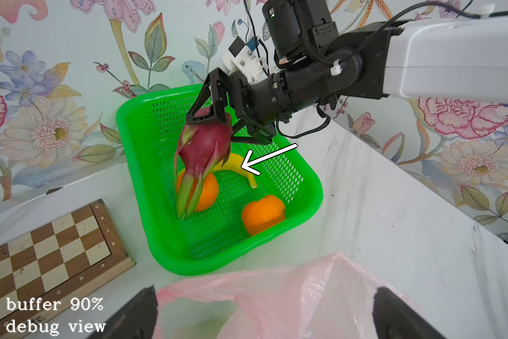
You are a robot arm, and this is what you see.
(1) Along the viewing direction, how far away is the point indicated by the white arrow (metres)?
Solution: approximately 0.458 m
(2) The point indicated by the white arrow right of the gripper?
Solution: no
